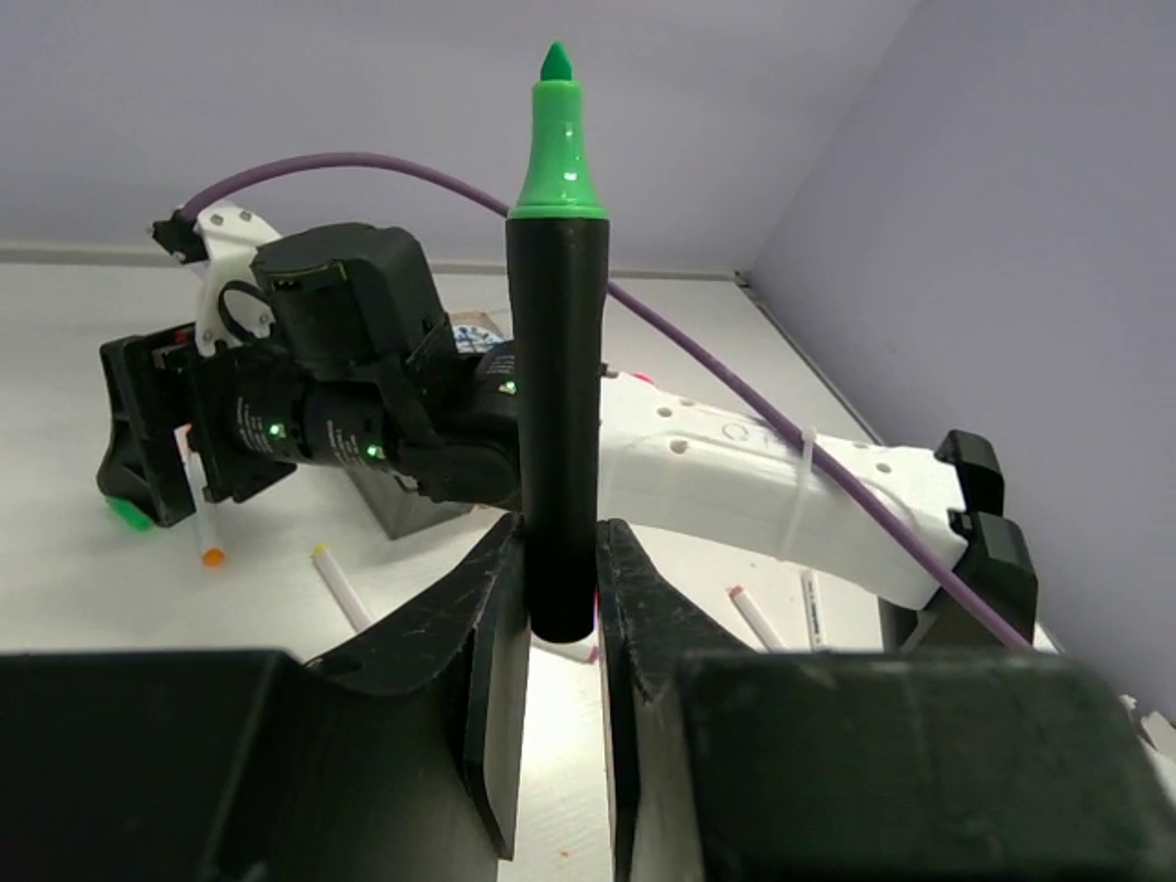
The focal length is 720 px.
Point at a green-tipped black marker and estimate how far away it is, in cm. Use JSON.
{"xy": [557, 225], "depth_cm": 10.5}
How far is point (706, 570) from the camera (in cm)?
62.7
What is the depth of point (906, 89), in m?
0.860
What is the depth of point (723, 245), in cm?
101.3
